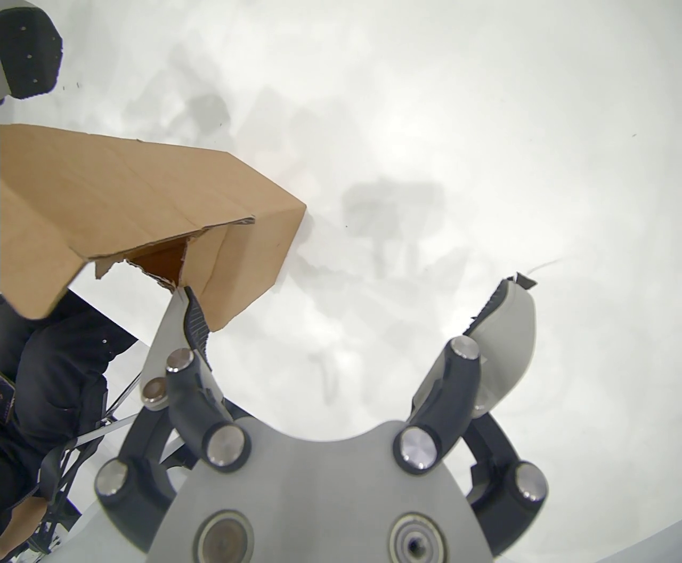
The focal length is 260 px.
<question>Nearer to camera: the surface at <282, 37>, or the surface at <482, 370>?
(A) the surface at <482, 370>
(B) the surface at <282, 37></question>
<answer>A</answer>
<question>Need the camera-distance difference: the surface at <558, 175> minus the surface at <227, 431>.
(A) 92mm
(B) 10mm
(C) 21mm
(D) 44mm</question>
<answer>A</answer>
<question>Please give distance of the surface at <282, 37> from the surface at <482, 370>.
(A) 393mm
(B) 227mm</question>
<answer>B</answer>
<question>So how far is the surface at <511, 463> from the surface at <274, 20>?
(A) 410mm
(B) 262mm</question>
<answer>B</answer>
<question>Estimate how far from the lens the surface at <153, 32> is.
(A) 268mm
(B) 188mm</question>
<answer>B</answer>
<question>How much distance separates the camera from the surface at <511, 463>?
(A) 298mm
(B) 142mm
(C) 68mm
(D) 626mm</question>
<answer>C</answer>
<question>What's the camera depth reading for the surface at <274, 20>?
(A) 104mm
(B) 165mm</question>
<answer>B</answer>
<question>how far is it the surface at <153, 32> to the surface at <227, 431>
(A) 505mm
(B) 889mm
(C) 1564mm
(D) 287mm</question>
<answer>D</answer>
